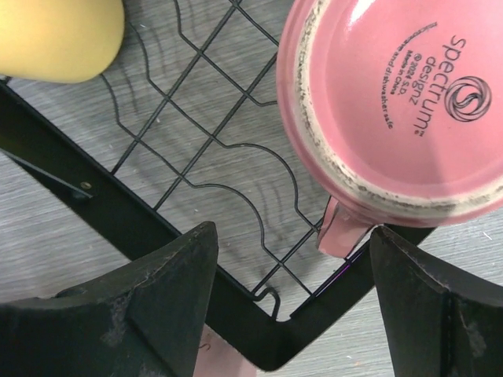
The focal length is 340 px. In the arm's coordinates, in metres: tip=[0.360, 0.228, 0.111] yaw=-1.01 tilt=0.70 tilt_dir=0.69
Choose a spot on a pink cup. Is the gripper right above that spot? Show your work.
Pink cup: at (435, 89)
Spot straight below the gripper: (309, 196)
Error right in the picture: about 0.044 m
Error up in the picture: about 0.055 m
Picture right, in the arm's axes = (cos(yaw), sin(yaw)) = (cos(-1.01), sin(-1.01)) = (0.532, -0.847)
Picture up, in the arm's axes = (-sin(yaw), cos(yaw)) = (0.847, 0.532)
Move = error right * picture right + error up * picture up = 0.044 * (0.532, -0.847) + 0.055 * (0.847, 0.532) = (0.070, -0.008) m
New position = tip + move = (0.360, 0.228) + (0.070, -0.008) = (0.430, 0.220) m
Distance to move = sqrt(0.070^2 + (-0.008)^2) = 0.070 m
Lined up (within 0.02 m)? 0.070 >= 0.02, so no
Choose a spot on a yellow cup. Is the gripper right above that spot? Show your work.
Yellow cup: at (41, 39)
Spot straight below the gripper: (309, 196)
Error right in the picture: about -0.121 m
Error up in the picture: about 0.088 m
Picture right, in the arm's axes = (cos(yaw), sin(yaw)) = (cos(-1.01), sin(-1.01)) = (0.532, -0.847)
Picture up, in the arm's axes = (-sin(yaw), cos(yaw)) = (0.847, 0.532)
Move = error right * picture right + error up * picture up = -0.121 * (0.532, -0.847) + 0.088 * (0.847, 0.532) = (0.010, 0.149) m
New position = tip + move = (0.360, 0.228) + (0.010, 0.149) = (0.370, 0.377) m
Distance to move = sqrt(0.010^2 + 0.149^2) = 0.149 m
Lined up (within 0.02 m)? 0.149 >= 0.02, so no
